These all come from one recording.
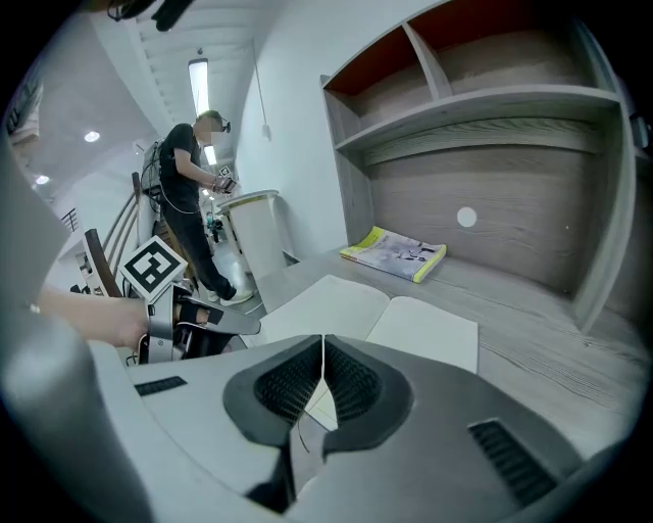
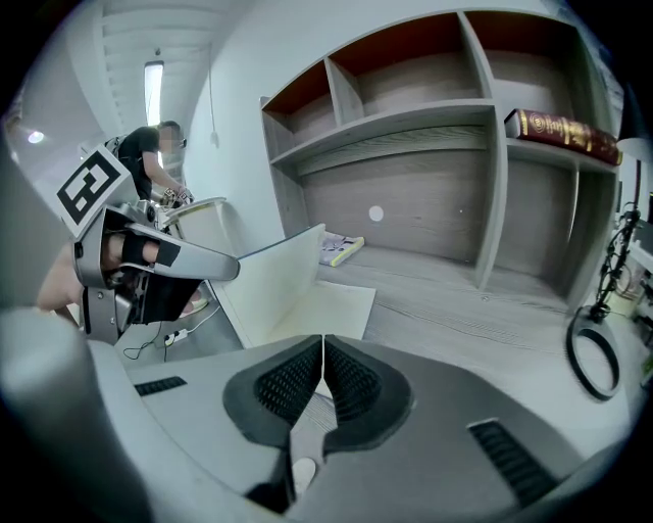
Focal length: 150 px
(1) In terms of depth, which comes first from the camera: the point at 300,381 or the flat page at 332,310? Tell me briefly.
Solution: The point at 300,381.
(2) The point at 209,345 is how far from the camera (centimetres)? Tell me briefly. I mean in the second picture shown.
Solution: Approximately 67.1 cm.
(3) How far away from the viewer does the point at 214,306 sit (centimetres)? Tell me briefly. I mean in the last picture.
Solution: It's 100.3 cm away.
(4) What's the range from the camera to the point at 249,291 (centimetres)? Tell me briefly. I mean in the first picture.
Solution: The point at 249,291 sits about 129.2 cm away.
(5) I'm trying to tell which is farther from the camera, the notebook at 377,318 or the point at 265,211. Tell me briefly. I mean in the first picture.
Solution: Looks like the point at 265,211.
